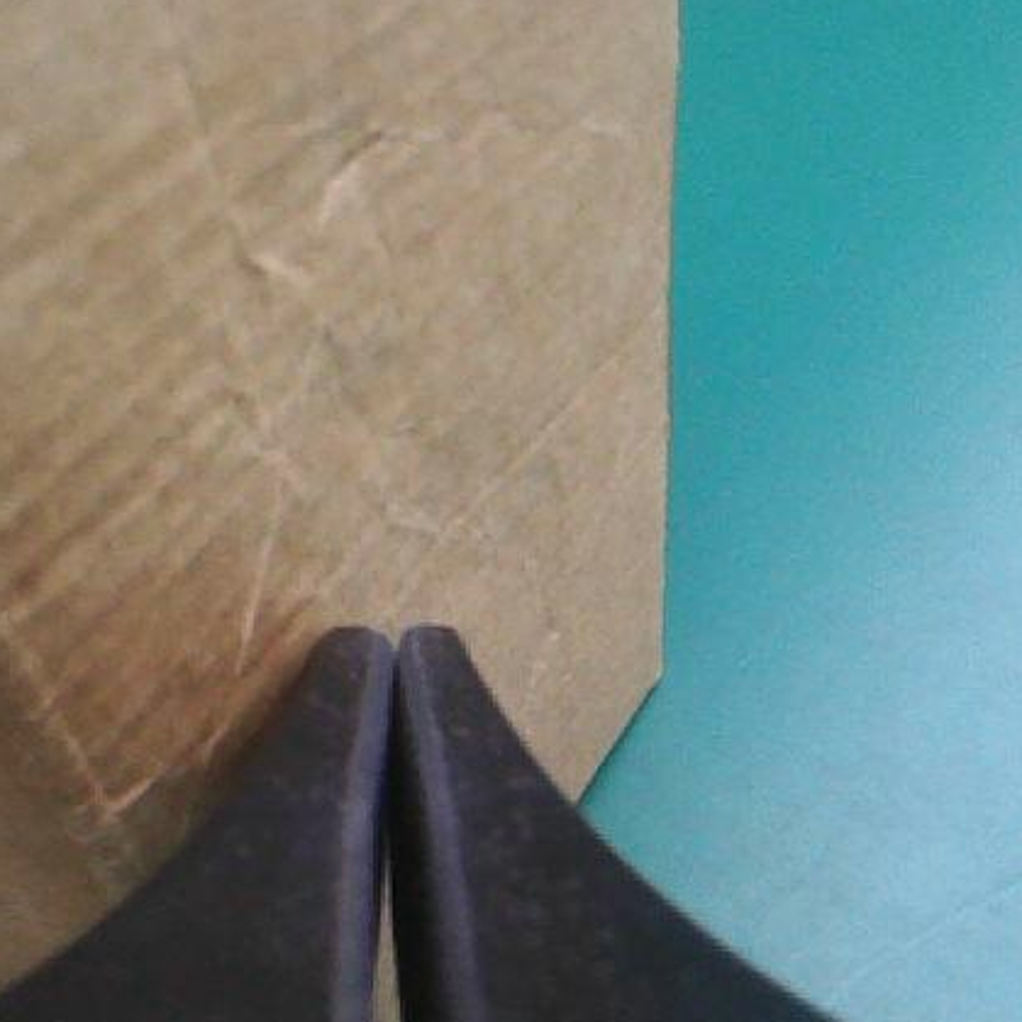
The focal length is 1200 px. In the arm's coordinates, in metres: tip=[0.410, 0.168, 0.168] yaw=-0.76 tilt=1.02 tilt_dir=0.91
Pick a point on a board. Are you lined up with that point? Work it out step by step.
Board: pixel (91, 357)
Where the gripper would land if lowered vertically: (477, 953)
Error right in the image ~ -0.012 m
Error up in the image ~ 0.001 m
Image right, in the arm's axes = (cos(yaw), sin(yaw)) = (cos(-0.76), sin(-0.76)) = (0.725, -0.689)
Image up, in the arm's axes = (-sin(yaw), cos(yaw)) = (0.689, 0.725)
Move = error right * image right + error up * image up = -0.012 * (0.725, -0.689) + 0.001 * (0.689, 0.725) = (-0.008, 0.009) m
Goal = tip + move = (0.410, 0.168) + (-0.008, 0.009) = (0.402, 0.177) m
Distance to move = sqrt((-0.008)**2 + 0.009**2) = 0.012 m
Lined up (within 0.02 m)? 0.012 < 0.02, so yes
